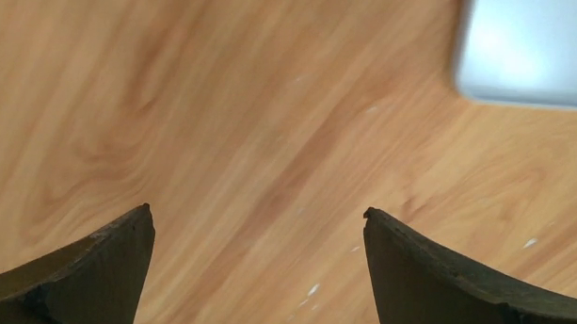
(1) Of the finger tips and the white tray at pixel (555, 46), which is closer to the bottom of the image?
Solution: The finger tips.
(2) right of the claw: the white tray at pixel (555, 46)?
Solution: Yes.
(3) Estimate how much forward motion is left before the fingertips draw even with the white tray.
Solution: 3.2 inches.
